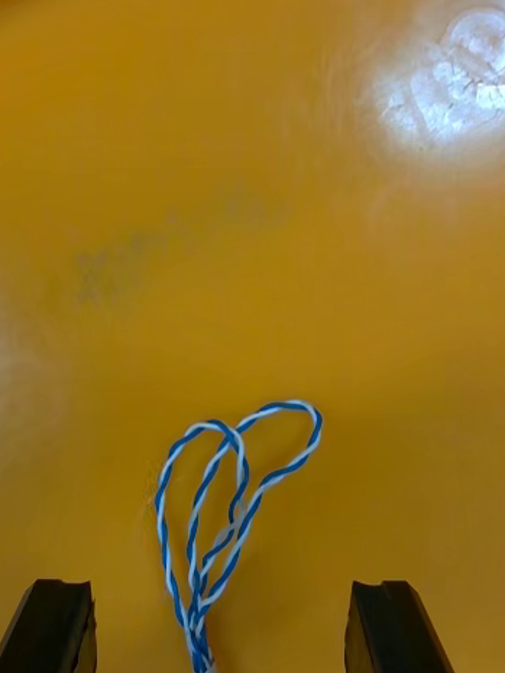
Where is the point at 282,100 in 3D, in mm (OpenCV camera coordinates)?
(7, -54, 131)

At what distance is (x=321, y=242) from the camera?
135 millimetres

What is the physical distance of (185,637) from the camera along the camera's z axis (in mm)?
145

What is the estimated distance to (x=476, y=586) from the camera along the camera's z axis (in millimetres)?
146

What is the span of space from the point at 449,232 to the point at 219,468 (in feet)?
0.26

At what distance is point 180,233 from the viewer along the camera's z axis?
13.4 centimetres

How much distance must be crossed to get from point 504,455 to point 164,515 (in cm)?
8.4

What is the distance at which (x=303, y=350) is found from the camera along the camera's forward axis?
0.14m

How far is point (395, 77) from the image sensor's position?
5.13 inches

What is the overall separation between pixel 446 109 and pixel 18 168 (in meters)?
0.10

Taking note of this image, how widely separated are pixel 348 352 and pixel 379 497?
3.7 cm

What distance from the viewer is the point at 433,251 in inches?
5.32

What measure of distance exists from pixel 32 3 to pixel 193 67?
0.132ft

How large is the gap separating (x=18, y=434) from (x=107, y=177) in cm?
6.7

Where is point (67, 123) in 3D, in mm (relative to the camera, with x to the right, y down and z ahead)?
(-44, -50, 131)

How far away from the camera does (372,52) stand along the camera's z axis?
0.13 m

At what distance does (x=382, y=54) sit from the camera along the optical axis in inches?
5.10

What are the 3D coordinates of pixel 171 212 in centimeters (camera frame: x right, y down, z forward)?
(-1.9, -2.9, 13.3)
